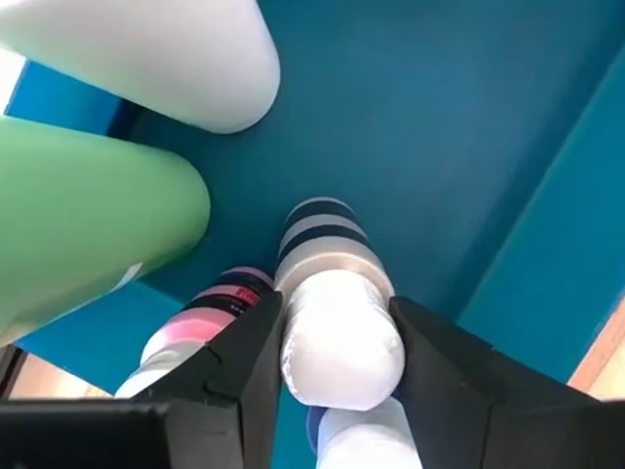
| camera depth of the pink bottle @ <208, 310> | 12.2 centimetres |
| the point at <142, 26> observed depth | 7.1 centimetres |
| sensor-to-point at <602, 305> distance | 12.5 centimetres |
